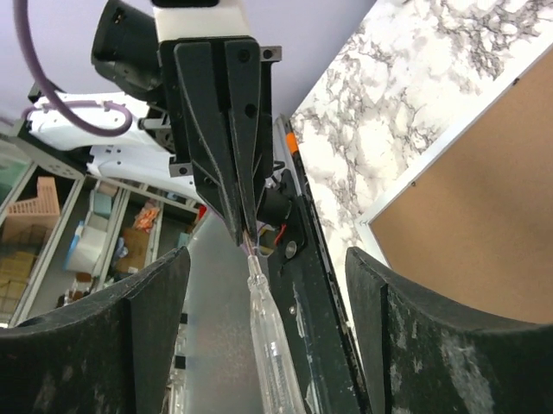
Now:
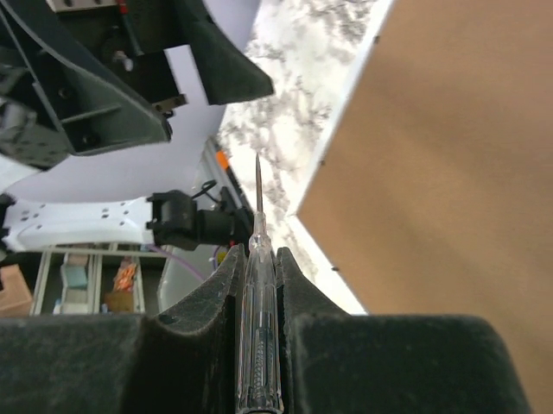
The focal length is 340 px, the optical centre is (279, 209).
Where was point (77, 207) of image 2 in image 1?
[155, 153]
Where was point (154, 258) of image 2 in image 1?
[179, 209]
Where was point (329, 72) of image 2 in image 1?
[442, 94]
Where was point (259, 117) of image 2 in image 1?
[346, 114]
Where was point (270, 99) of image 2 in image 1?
[363, 100]
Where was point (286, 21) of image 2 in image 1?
[405, 27]
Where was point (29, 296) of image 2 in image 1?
[58, 210]
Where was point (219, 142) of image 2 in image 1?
[292, 124]
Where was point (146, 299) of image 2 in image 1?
[160, 244]
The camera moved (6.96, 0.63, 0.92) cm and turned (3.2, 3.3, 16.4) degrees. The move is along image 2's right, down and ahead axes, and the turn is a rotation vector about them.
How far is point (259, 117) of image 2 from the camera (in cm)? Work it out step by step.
In image 1: (346, 114)
Lens distortion: small
With the camera's turn undone = (346, 114) rotated by (-3.2, -3.3, -16.4) degrees = (299, 123)
Shift in x = 299 - 259 = 40 px
Pixels from centre = 299 - 279 = 20 px
Depth = (focal length * move right - pixels from centre * move ahead) / shift = (340 * 6.96 - 20 * 0.92) / 40 = (2366.4 - 18.4) / 40 = 2348 / 40 = 58.7 cm
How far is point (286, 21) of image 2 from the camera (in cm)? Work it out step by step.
In image 1: (405, 27)
Lens distortion: small
With the camera's turn undone = (405, 27) rotated by (-3.2, -3.3, -16.4) degrees = (329, 29)
Shift in x = 329 - 286 = 43 px
Pixels from centre = 329 - 279 = 50 px
Depth = (focal length * move right - pixels from centre * move ahead) / shift = (340 * 6.96 - 50 * 0.92) / 43 = (2366.4 - 46) / 43 = 2320.4 / 43 = 54.0 cm
